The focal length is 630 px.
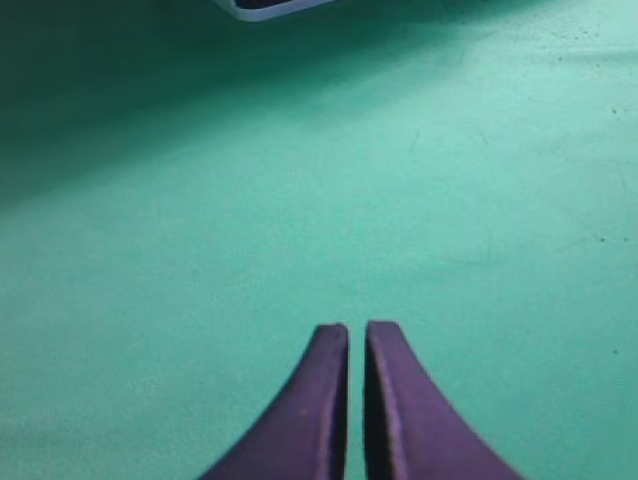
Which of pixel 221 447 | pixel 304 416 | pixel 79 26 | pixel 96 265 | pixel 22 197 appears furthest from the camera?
pixel 79 26

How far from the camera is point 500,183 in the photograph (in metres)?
0.38

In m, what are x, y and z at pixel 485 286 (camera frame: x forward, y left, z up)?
(0.317, -0.084, -0.023)

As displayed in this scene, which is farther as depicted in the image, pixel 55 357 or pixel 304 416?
pixel 55 357

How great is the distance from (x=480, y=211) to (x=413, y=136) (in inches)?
3.39

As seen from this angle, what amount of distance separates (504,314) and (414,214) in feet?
0.27

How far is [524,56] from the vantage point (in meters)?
0.49

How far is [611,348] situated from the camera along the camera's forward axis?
0.28m

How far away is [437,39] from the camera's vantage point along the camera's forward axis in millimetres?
522

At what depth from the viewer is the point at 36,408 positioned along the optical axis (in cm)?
28.5

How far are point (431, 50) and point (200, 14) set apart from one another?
22.1 centimetres

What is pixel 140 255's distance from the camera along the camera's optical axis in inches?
13.78

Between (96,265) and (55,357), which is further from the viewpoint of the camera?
(96,265)

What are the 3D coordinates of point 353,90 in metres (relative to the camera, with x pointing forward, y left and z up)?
(0.466, -0.026, 0.112)

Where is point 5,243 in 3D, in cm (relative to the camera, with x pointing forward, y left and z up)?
(36.3, 17.4, -0.2)

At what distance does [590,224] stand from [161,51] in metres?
0.37

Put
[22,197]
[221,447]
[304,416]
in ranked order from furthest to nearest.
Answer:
[22,197], [221,447], [304,416]

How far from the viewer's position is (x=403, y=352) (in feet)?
0.35

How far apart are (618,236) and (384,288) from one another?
13.3 centimetres

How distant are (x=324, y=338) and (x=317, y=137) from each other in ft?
1.06

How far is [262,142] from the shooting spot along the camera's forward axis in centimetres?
42.3

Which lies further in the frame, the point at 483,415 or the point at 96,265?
the point at 96,265

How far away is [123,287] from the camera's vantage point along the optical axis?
1.094 ft
